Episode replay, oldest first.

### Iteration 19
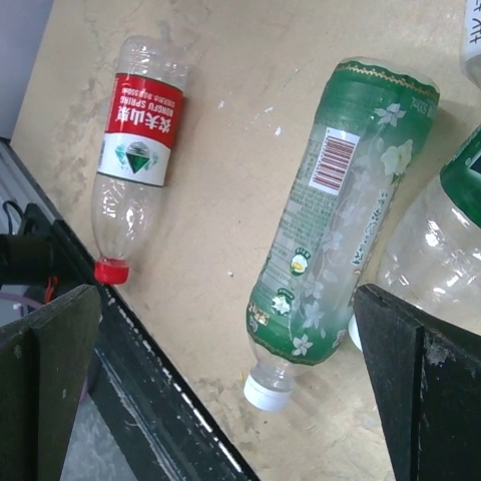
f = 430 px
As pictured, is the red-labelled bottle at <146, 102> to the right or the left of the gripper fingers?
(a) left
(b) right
a
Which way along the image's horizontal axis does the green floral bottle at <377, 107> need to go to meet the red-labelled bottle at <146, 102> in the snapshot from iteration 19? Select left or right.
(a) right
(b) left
b

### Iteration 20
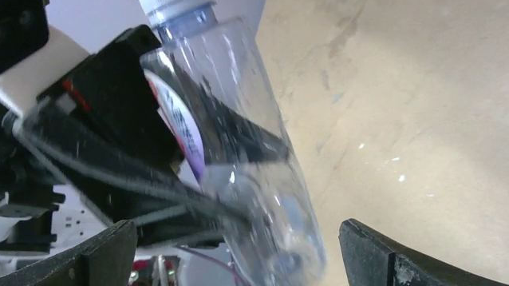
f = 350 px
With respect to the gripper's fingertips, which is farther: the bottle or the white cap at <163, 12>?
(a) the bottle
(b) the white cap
b
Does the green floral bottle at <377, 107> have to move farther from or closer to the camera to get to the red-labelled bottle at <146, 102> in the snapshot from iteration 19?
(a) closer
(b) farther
b
